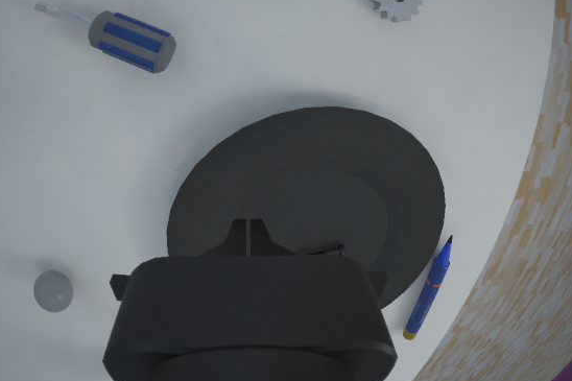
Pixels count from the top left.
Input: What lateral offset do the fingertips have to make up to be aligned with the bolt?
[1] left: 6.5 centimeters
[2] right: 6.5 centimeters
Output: 2
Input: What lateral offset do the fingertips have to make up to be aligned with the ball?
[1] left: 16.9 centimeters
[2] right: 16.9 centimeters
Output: 1
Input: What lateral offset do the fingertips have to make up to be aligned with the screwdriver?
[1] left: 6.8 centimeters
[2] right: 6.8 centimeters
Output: 1
